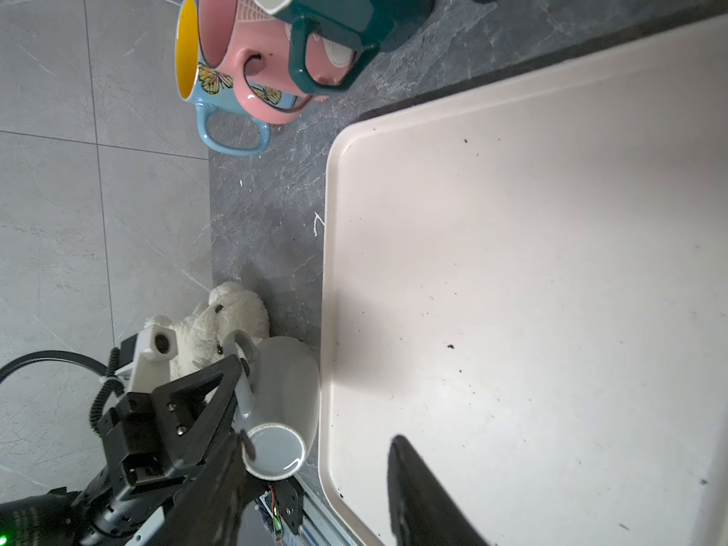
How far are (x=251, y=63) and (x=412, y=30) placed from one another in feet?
0.401

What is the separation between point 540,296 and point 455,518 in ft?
0.536

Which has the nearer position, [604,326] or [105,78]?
[604,326]

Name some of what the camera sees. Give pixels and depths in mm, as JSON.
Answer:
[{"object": "tray", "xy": [560, 283], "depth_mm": 195}, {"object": "mug", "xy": [285, 392], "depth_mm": 230}]

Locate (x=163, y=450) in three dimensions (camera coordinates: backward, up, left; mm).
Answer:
(-213, -128, 153)

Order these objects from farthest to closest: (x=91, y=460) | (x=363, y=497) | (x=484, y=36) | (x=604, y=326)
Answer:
(x=91, y=460)
(x=363, y=497)
(x=484, y=36)
(x=604, y=326)

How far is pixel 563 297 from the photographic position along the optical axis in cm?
19.5

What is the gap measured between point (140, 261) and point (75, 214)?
0.429 ft

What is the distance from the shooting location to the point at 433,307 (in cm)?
25.0

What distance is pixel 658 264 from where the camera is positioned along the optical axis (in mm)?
169

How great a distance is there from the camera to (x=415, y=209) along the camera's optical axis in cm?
25.3

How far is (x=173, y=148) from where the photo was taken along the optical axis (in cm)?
57.8

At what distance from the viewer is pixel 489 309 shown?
22.3 centimetres

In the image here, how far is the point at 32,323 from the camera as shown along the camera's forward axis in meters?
0.448

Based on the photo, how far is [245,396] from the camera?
222 mm

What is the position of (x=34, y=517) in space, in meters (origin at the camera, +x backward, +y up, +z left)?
(-0.182, -0.164, 0.233)

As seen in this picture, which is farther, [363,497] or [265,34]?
[363,497]

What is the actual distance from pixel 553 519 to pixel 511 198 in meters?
0.186
